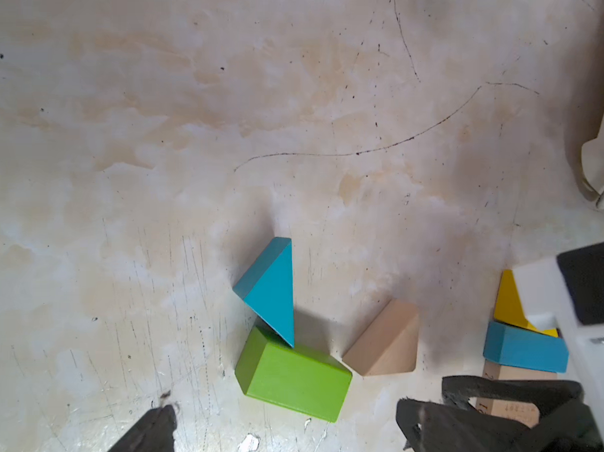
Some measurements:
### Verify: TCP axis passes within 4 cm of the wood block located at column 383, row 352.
no

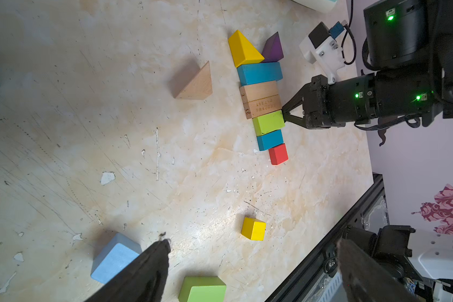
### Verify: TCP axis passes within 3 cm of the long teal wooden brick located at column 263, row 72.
no

